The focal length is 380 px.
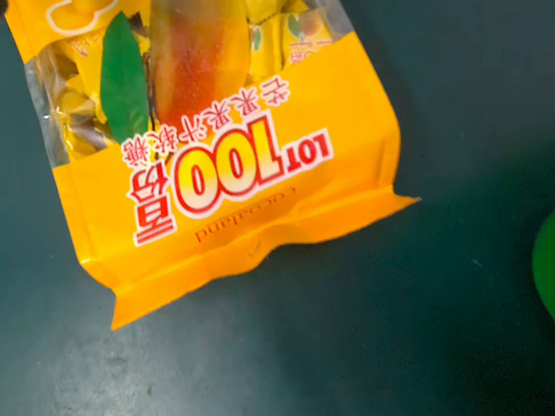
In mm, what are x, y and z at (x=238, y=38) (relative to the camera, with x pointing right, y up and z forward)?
(-18, 66, 167)

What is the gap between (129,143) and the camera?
15.5cm

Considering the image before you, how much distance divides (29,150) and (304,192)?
17.3 centimetres

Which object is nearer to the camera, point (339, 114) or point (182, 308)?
point (339, 114)

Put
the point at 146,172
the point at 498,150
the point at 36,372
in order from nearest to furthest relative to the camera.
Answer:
the point at 146,172, the point at 36,372, the point at 498,150

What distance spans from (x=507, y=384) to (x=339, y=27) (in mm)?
170

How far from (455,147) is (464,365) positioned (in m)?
0.104

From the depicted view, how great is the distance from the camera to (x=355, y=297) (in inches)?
8.10

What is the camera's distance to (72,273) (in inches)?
7.77

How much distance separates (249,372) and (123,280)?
81 millimetres

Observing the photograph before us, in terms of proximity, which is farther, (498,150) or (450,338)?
(498,150)

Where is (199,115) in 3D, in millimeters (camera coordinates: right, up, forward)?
(-33, 35, 159)

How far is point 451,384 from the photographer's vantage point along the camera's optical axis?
198 millimetres

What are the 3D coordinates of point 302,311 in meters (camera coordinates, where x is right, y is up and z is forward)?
(0.011, -0.050, 0.202)

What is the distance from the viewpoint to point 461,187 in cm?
22.5

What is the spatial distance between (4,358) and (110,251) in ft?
0.360

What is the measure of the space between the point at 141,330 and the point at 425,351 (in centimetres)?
14.2

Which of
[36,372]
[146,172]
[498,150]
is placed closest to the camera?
[146,172]

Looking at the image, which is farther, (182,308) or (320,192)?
(182,308)

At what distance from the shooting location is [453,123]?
0.769ft

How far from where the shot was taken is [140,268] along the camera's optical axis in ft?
0.497

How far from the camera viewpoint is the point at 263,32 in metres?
0.171

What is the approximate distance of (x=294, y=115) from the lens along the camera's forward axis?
162 millimetres
